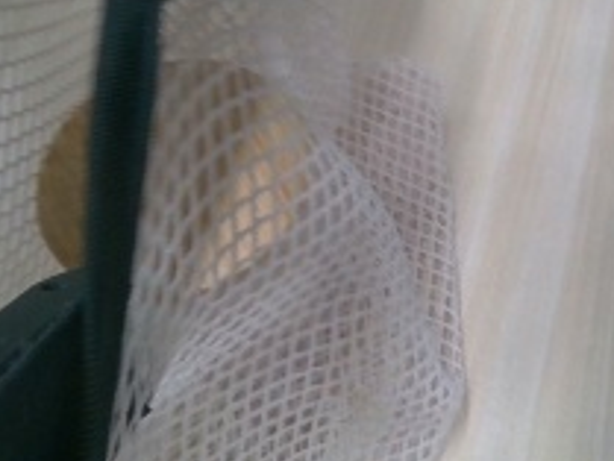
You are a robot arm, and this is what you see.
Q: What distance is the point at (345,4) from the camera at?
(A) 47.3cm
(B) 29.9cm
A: (B)
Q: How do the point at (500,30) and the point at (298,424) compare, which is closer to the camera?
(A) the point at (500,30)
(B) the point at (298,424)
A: (B)
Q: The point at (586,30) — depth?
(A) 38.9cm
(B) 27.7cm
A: (B)
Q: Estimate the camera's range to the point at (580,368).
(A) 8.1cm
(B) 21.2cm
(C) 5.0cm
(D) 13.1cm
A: (B)
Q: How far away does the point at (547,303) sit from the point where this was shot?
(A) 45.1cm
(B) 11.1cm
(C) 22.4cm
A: (C)
